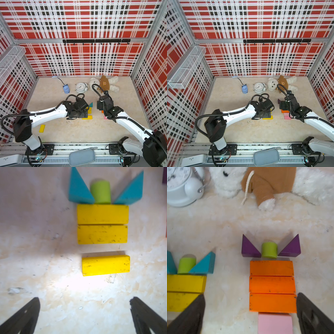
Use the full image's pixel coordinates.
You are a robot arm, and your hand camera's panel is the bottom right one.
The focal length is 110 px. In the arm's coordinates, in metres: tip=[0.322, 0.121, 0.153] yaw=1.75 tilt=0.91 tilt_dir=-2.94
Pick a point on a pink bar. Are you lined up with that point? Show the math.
Pink bar: pixel (275, 324)
Going straight down, the gripper lands at: (251, 298)
Gap right in the image: about 0.042 m
Gap up in the image: about -0.037 m
Image right, in the arm's axes = (cos(yaw), sin(yaw)) = (cos(1.75), sin(1.75)) = (-0.178, 0.984)
Image up, in the arm's axes = (-sin(yaw), cos(yaw)) = (-0.984, -0.178)
Move = gap right * image right + gap up * image up = 0.042 * (-0.178, 0.984) + (-0.037) * (-0.984, -0.178) = (0.029, 0.048) m
Target = tip + move = (0.322, 0.121) + (0.029, 0.048) = (0.351, 0.169) m
Length of the move = sqrt(0.029^2 + 0.048^2) = 0.056 m
Lined up (within 0.02 m)? 0.056 >= 0.02, so no
